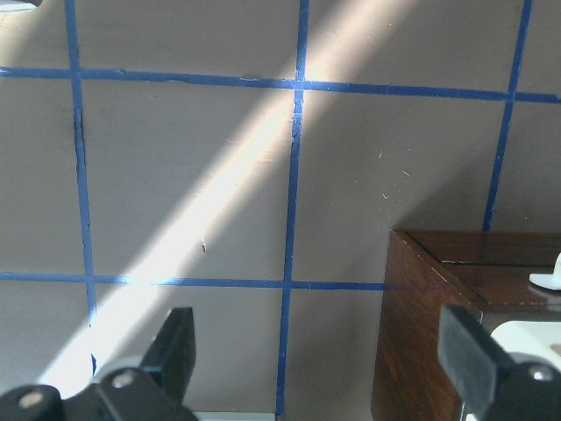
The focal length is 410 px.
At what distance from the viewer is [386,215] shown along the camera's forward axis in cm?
48.6

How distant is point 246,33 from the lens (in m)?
0.427

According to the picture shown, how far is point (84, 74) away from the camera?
429 mm

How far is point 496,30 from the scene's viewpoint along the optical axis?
439 millimetres

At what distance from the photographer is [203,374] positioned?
52.9 centimetres

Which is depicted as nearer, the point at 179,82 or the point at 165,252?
the point at 179,82

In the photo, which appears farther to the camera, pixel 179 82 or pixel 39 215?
pixel 39 215

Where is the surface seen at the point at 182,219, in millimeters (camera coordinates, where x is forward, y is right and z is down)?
(474, -121, 12)

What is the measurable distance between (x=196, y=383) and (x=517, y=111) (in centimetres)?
51.2

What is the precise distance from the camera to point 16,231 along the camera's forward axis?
0.467 meters

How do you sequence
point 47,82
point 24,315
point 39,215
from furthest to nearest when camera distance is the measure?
point 24,315 → point 39,215 → point 47,82

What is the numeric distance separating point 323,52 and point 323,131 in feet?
0.271

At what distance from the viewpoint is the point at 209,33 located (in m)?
0.425

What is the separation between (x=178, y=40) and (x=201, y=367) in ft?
1.286

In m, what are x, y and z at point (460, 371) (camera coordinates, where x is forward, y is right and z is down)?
(0.120, 0.051, 0.047)

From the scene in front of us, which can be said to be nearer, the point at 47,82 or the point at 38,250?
the point at 47,82

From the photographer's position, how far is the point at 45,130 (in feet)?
1.445

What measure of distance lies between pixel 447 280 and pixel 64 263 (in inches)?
16.50

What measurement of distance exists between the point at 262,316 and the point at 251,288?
4.1 cm

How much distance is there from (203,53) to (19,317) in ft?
1.257

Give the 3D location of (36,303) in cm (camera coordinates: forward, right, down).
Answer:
(49.1, -30.2, 11.4)

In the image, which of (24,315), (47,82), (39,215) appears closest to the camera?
(47,82)

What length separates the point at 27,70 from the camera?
1.394ft
